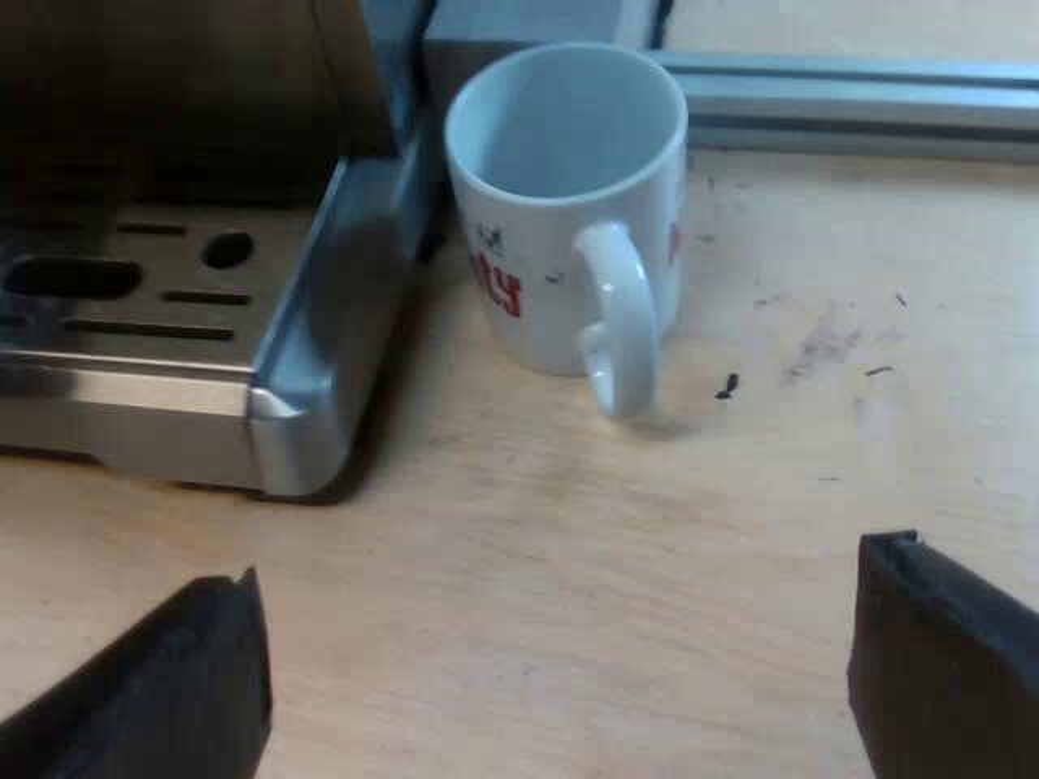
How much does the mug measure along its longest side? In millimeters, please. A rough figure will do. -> 122
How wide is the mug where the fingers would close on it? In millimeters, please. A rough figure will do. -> 78
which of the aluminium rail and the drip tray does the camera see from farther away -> aluminium rail
